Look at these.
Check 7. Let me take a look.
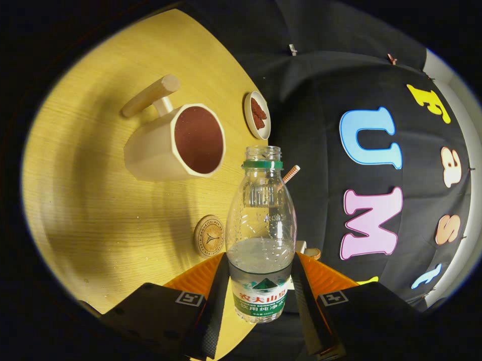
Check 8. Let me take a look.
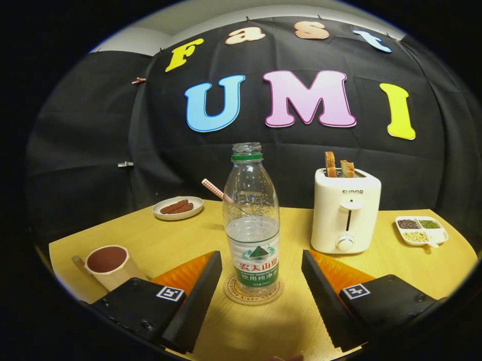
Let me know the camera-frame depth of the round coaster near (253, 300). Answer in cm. 15.7
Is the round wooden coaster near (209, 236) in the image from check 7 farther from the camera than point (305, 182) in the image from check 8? No.
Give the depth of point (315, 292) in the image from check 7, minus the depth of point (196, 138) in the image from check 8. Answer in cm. -68.6
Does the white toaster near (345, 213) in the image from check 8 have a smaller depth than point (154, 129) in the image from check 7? No.
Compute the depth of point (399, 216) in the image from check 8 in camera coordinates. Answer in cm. 31.3
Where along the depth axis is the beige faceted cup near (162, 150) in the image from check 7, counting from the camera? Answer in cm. 12.3
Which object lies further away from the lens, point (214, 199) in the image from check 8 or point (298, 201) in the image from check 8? point (214, 199) in the image from check 8
